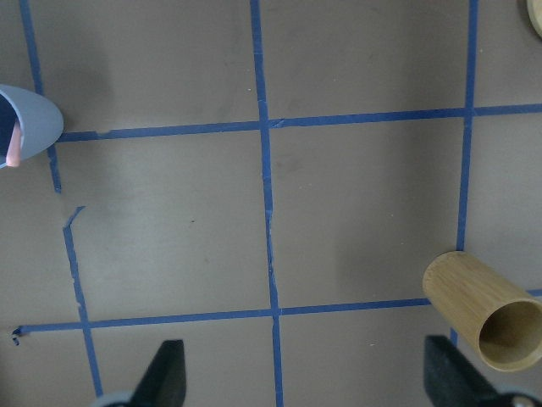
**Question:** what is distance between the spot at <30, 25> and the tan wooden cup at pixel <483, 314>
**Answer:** approx. 55.3 centimeters

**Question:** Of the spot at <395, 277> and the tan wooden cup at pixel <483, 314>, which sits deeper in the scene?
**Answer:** the spot at <395, 277>

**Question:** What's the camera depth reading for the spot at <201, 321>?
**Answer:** approx. 51.2 centimeters

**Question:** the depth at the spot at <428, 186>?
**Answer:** approx. 47.7 centimeters

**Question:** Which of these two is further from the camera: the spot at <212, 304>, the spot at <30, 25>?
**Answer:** the spot at <212, 304>

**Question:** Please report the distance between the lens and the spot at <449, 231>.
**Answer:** approx. 49.2 centimeters

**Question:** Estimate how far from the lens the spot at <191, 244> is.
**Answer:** approx. 48.6 centimeters

